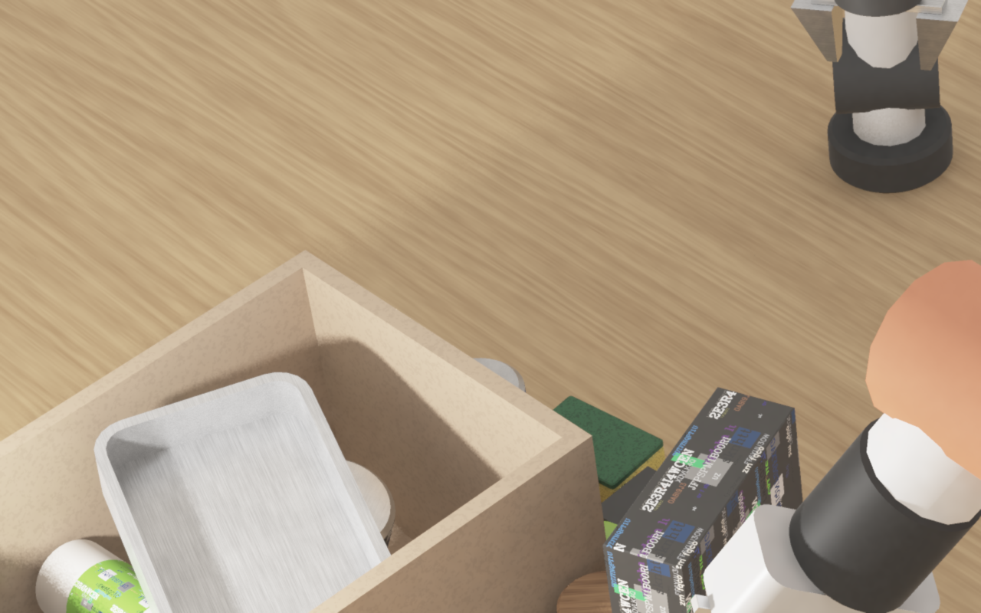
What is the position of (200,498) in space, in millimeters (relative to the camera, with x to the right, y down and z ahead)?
(-195, 129, 2337)

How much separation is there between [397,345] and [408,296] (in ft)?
1.20

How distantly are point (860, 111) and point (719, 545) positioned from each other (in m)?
0.66

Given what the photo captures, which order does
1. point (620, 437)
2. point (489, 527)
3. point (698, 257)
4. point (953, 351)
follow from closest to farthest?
point (953, 351)
point (489, 527)
point (620, 437)
point (698, 257)

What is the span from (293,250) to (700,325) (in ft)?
1.16

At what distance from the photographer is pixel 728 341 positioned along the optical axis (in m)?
2.66

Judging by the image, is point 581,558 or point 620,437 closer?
point 581,558

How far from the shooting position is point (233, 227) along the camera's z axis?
2.85m

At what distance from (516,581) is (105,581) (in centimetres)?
28.4

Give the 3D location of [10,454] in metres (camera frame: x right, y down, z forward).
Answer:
(-0.321, 0.099, 2.323)

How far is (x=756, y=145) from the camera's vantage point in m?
2.85

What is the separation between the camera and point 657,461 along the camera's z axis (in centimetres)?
254.7

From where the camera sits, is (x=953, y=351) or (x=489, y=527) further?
(x=489, y=527)

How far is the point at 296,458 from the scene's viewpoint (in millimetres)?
2357

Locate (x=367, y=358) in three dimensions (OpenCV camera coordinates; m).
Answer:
(-0.086, 0.036, 2.431)

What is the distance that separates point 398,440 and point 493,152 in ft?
1.58

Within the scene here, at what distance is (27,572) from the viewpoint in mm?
2382

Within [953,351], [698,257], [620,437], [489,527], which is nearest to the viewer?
[953,351]

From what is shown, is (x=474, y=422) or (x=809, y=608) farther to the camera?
(x=474, y=422)

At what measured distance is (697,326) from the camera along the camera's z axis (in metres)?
2.68

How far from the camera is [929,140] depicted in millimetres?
2766

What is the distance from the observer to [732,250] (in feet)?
9.00

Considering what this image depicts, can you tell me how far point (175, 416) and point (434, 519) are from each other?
0.23 metres
